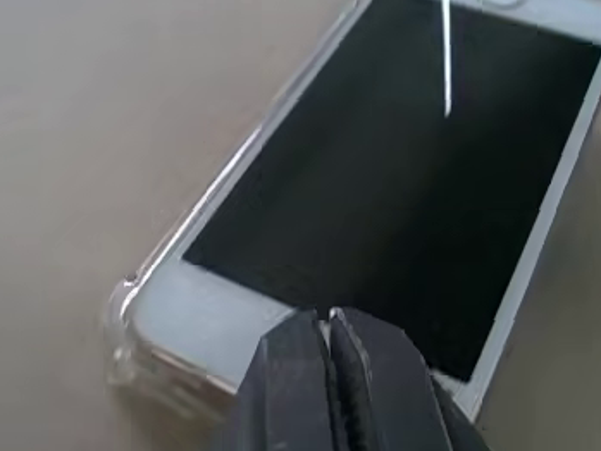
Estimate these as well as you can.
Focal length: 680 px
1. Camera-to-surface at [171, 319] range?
Approx. 10 cm.
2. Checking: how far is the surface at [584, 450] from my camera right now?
Approx. 11 cm.
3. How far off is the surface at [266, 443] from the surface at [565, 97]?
Approx. 11 cm.
